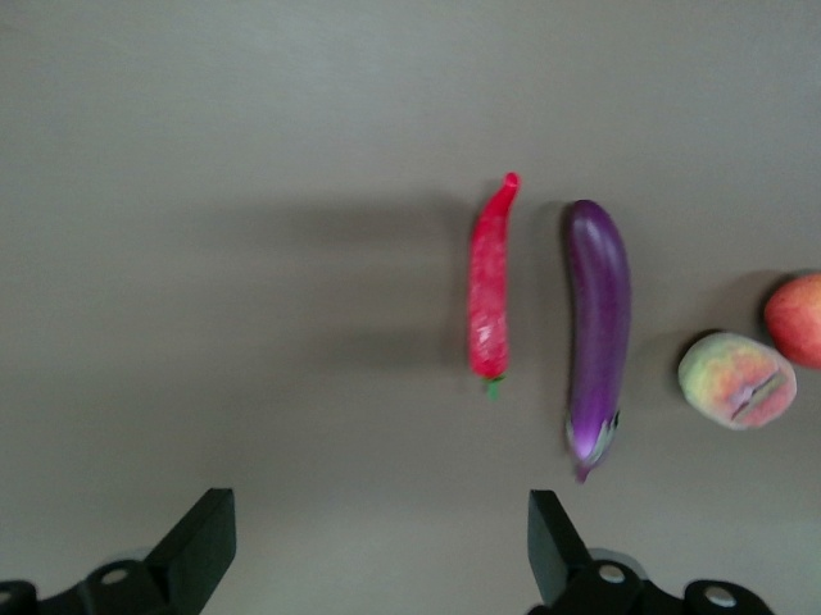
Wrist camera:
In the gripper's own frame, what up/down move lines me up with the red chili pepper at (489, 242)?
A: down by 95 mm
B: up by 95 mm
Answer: B
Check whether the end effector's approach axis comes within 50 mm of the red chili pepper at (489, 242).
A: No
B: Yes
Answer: A
